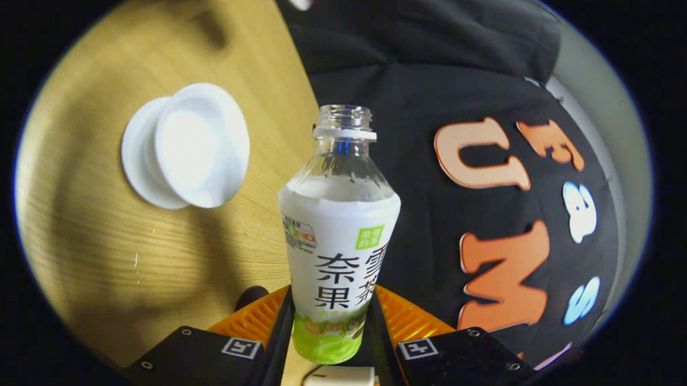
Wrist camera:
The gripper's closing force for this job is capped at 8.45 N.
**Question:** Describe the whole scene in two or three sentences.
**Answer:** A gripper with orange fingers holds an open, clear-necked bottle with a white and green label. To the left, a white rounded object sits on a light wooden surface. To the right is black fabric with large orange and pale blue letters on it.

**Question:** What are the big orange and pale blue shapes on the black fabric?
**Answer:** Letters of the alphabet

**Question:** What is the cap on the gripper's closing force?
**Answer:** 8.45 N

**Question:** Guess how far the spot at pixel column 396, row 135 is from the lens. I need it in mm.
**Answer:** 654 mm.

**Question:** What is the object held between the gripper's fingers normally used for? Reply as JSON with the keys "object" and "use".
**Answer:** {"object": "bottle", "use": "holding a drink"}

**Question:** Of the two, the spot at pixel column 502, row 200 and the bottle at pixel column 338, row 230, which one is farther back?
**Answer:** The spot at pixel column 502, row 200.

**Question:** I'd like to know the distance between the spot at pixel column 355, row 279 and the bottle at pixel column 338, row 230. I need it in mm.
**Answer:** 32 mm.

